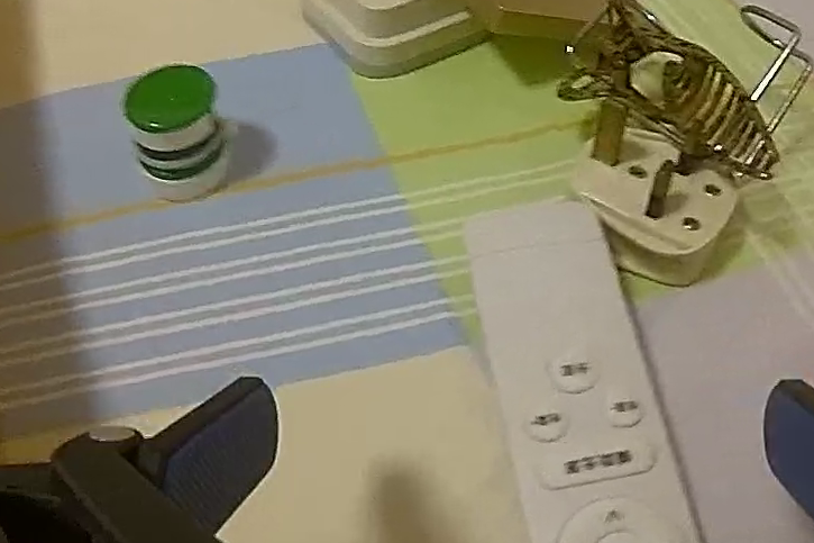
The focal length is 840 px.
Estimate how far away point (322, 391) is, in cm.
21.3
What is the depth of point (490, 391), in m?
0.22
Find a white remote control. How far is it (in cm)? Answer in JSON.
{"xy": [611, 523], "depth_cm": 18.9}
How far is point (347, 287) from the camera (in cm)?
23.8
